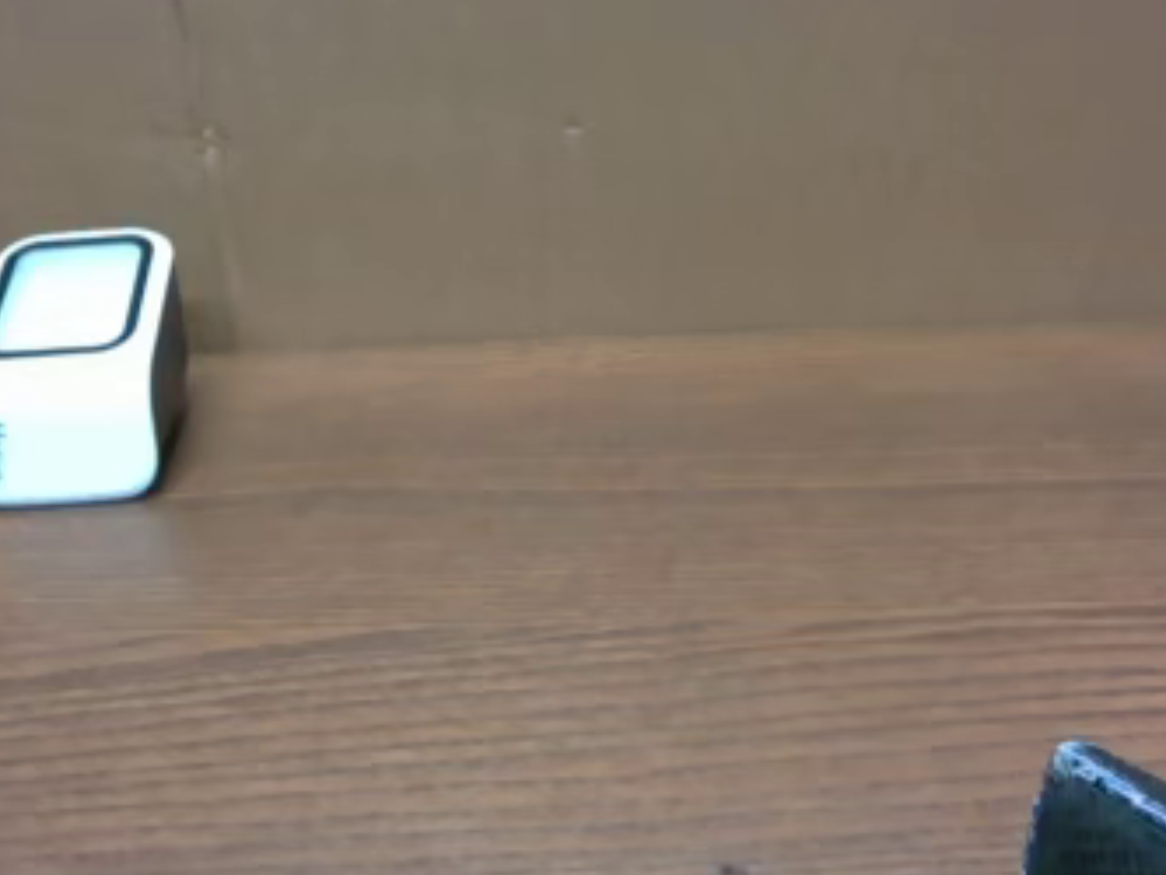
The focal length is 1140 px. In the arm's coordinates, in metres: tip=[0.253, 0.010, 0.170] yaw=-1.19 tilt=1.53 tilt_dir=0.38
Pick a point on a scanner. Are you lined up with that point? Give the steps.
Scanner: at (64, 365)
Going straight down, the gripper lands: below the picture
Gap right in the picture ≈ -0.186 m
Gap up in the picture ≈ 0.373 m
Picture right, in the arm's axes = (cos(yaw), sin(yaw)) = (cos(-1.19), sin(-1.19)) = (0.372, -0.928)
Picture up, in the arm's axes = (-sin(yaw), cos(yaw)) = (0.928, 0.372)
Move = gap right × picture right + gap up × picture up = -0.186 × (0.372, -0.928) + 0.373 × (0.928, 0.372) = (0.277, 0.311) m
Goal = tip + move = (0.253, 0.010) + (0.277, 0.311) = (0.530, 0.321) m
Distance to move = √(0.277² + 0.311²) = 0.416 m
Lined up (within 0.02 m)? 0.416 ≥ 0.02, so no
